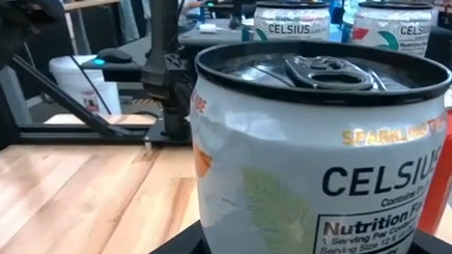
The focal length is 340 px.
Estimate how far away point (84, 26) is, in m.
3.302
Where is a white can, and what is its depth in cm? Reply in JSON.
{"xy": [391, 23], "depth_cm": 23.5}
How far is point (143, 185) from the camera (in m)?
0.590
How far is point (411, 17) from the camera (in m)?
0.235
